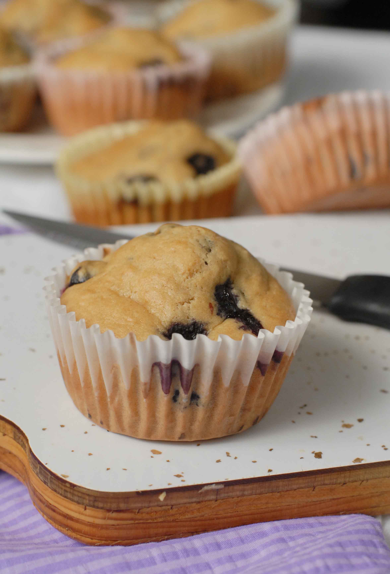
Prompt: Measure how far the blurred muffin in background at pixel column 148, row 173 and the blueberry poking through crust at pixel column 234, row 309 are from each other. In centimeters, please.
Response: approx. 15.5 centimeters

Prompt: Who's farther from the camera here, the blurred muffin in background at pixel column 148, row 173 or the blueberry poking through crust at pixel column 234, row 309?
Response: the blurred muffin in background

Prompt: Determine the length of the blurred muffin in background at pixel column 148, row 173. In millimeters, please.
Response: approx. 72 millimeters

